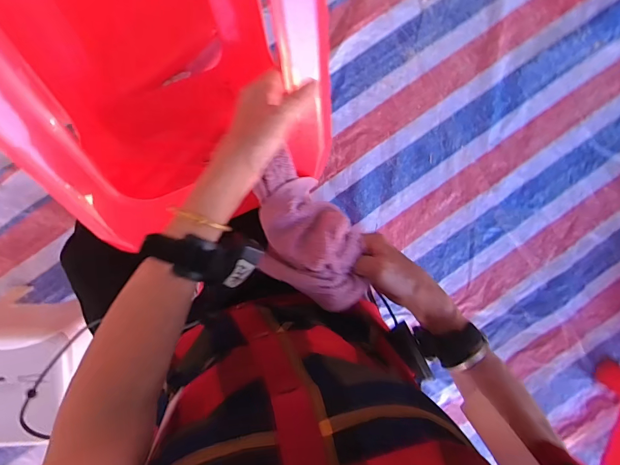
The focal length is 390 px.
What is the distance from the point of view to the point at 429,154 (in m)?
1.081

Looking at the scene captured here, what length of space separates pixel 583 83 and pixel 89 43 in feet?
3.786

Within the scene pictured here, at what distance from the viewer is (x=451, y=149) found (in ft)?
3.558

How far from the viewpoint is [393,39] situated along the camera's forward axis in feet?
3.345

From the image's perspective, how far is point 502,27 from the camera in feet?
3.352

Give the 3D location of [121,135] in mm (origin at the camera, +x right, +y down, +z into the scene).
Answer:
(-290, -151, 607)

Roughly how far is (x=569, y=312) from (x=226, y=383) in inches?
46.84

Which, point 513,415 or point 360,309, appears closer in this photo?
point 513,415

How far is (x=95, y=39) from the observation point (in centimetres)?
55.8

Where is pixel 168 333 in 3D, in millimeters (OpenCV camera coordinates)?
(-113, 81, 315)

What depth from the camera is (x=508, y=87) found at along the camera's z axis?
1.050 m

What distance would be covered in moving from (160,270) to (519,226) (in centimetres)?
111.2

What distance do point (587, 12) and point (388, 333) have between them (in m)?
1.070

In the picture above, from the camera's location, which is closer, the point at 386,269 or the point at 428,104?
the point at 386,269

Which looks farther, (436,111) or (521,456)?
(436,111)

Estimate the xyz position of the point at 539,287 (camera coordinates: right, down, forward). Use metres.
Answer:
(0.679, 0.164, 1.165)

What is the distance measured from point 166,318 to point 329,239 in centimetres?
17.3

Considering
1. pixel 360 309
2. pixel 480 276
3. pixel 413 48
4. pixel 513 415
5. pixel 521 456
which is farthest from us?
pixel 480 276

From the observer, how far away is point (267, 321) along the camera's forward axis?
439 mm

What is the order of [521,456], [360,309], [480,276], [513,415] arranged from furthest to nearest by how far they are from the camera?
[480,276], [360,309], [513,415], [521,456]

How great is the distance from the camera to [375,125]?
1051mm

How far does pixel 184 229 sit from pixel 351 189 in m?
0.777

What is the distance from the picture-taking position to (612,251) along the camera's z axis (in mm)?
1196
